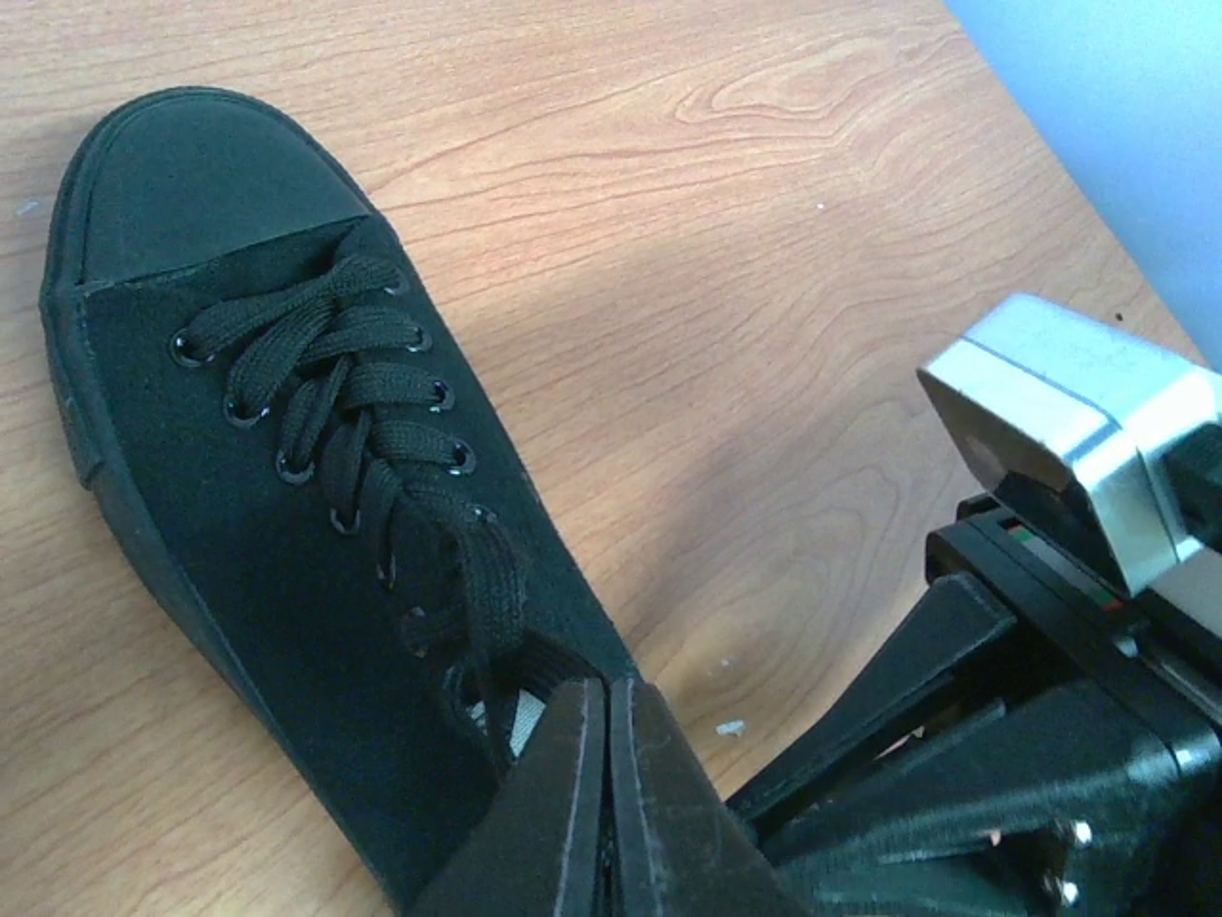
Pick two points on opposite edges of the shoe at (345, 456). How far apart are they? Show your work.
True size ~ 8.4 cm
Opposite edges: (144, 580), (475, 377)
Apparent size = sqrt((475 - 144)**2 + (580 - 377)**2) = 388 px
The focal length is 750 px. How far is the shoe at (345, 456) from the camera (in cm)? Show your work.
Depth = focal length * true size / apparent size = 750 * 8.4 / 388 = 16.2 cm
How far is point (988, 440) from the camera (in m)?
0.134
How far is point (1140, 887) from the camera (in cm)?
14.5
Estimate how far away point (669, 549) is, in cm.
24.1
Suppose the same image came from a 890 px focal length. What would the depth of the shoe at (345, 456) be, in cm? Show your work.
Depth = focal length * true size / apparent size = 890 * 8.4 / 388 = 19.3 cm
